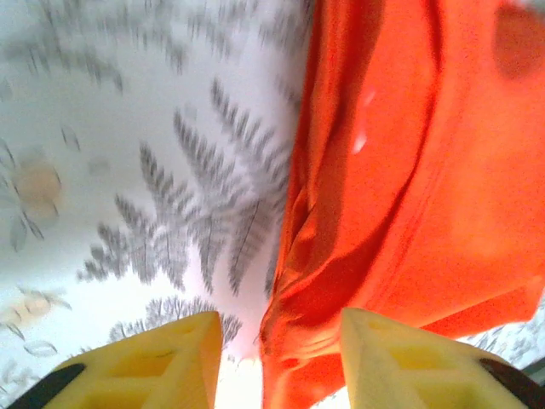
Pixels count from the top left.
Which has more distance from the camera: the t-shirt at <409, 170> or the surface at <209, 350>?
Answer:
My answer is the t-shirt at <409, 170>.
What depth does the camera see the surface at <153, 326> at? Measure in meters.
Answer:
0.138 meters, roughly.
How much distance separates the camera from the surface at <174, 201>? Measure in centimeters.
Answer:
13.3 centimeters.
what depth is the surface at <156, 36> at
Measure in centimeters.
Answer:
That's 11.9 centimeters.
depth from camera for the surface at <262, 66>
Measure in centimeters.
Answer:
I'd say 14.0 centimeters.
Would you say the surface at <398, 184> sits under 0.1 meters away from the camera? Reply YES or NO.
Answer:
NO
